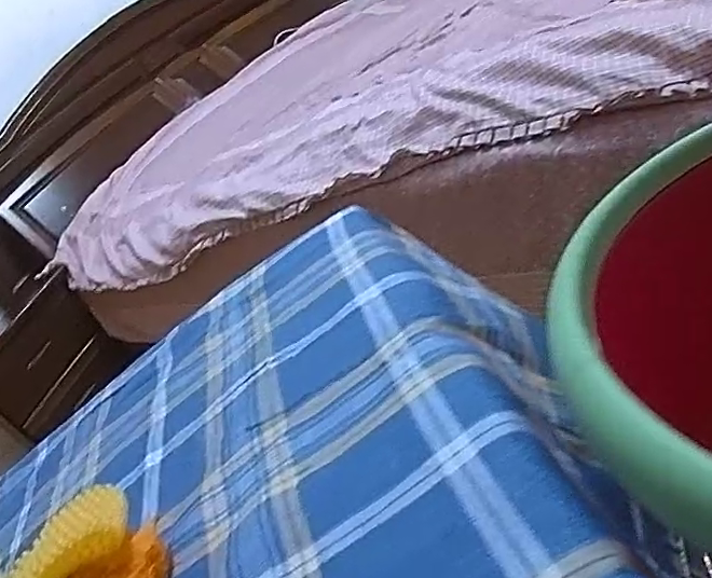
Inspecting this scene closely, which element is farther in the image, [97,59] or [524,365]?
[97,59]

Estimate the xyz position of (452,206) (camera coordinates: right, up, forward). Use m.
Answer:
(0.119, 0.108, 0.843)

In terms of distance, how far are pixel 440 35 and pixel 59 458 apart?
115.4cm

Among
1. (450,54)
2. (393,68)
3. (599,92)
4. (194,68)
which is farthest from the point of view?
(194,68)

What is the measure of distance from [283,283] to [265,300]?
1.6cm

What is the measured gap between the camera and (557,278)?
8.45 inches

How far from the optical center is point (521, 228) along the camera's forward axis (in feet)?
2.608

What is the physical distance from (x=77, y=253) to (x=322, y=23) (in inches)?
52.58

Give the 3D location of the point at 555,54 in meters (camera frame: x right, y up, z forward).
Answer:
(0.220, 0.294, 0.743)

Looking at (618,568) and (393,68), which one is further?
(393,68)

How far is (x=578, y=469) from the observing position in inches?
7.71

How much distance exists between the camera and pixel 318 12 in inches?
111.14

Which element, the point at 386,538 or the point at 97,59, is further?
the point at 97,59

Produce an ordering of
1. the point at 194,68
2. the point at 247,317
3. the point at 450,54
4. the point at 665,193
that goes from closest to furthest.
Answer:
the point at 665,193 < the point at 247,317 < the point at 450,54 < the point at 194,68

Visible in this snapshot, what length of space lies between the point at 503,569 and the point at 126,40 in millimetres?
2572

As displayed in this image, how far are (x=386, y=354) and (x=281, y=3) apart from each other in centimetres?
280.1

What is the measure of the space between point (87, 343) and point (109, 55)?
3.696 feet

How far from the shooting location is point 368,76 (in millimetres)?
1401

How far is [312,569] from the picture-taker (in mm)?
212

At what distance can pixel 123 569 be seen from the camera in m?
0.254

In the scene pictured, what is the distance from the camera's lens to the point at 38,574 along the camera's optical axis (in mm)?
250

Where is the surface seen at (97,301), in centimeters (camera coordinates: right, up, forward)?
(-72.4, 0.2, 177.1)

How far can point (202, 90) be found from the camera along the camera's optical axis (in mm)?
2443
